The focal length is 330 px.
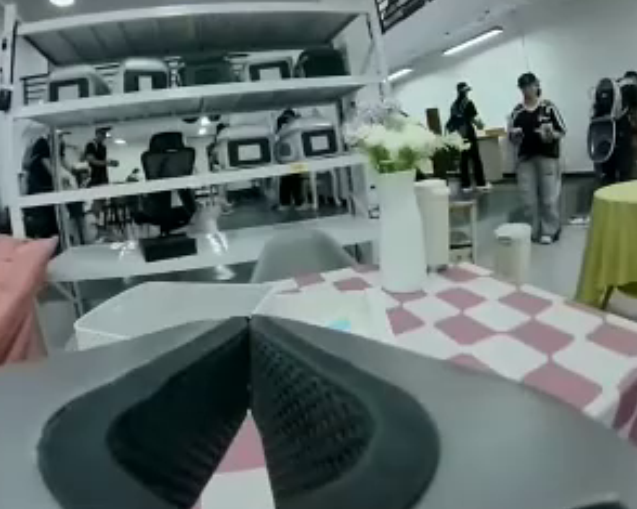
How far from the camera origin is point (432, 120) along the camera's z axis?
194.60 inches

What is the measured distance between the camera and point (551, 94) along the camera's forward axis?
3.844 meters

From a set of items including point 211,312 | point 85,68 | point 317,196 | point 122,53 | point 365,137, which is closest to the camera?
point 211,312

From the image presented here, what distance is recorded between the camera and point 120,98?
3.898ft

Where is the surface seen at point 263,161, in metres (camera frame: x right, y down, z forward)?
(-0.292, -0.497, 1.698)

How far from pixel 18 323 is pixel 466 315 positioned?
1326 mm

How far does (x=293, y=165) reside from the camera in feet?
5.200

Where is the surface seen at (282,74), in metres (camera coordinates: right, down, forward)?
(-0.174, -0.994, 1.626)

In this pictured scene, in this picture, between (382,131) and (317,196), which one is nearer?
(382,131)

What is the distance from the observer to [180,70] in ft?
4.578

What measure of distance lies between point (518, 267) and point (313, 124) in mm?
1765

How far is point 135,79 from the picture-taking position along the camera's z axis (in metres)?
1.334

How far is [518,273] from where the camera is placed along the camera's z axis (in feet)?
7.583

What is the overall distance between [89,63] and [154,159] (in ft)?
3.238

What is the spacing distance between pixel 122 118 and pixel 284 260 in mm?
1361

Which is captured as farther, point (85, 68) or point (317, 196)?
point (317, 196)

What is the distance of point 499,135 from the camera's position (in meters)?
4.851

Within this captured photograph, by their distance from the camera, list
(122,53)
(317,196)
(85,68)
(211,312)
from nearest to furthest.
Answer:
1. (211,312)
2. (85,68)
3. (122,53)
4. (317,196)

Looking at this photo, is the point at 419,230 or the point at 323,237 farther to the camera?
the point at 323,237

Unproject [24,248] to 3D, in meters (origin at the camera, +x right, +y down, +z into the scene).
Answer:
(-1.216, 0.053, 1.063)

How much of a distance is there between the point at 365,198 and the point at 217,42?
1.433 meters

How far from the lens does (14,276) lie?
3.258 feet

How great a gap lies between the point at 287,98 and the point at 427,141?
1436 mm
